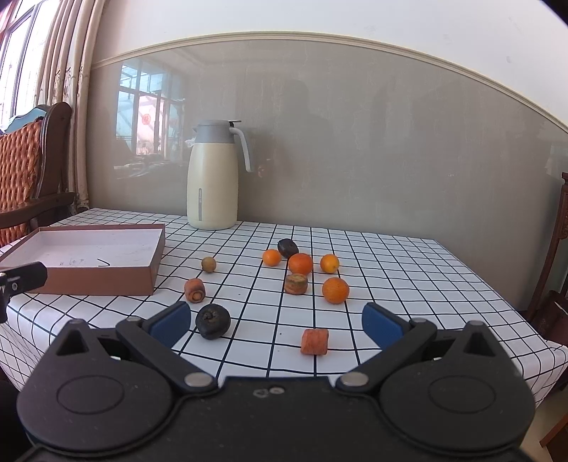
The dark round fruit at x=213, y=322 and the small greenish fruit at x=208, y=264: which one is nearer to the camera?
the dark round fruit

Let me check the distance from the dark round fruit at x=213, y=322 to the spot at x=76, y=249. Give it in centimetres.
approx. 40.3 centimetres

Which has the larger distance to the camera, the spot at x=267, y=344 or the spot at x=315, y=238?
the spot at x=315, y=238

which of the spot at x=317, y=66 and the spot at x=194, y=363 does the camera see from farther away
the spot at x=317, y=66

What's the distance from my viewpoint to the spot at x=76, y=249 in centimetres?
approx. 45.1 centimetres

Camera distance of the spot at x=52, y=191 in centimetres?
approx. 66.1 centimetres

